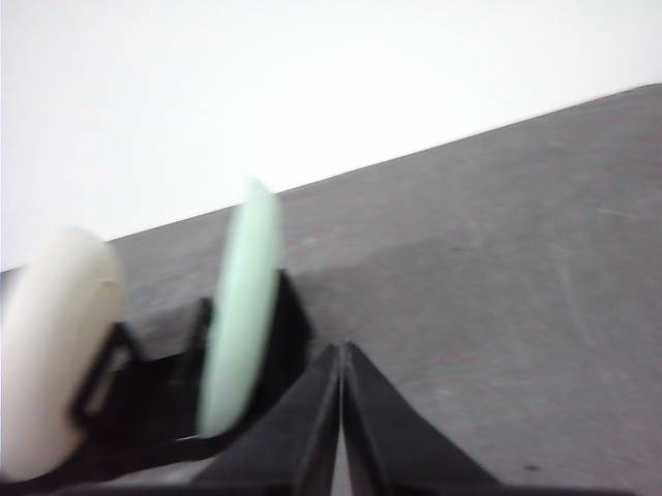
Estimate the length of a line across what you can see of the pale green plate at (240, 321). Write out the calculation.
True size ≈ 16.7 cm
Opposite edges: (220, 433), (267, 188)
Size in the image = √((267 - 220)² + (433 - 188)²) = 249 px
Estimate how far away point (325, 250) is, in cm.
57.0
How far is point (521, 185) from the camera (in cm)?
55.8
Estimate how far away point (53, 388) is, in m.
0.32
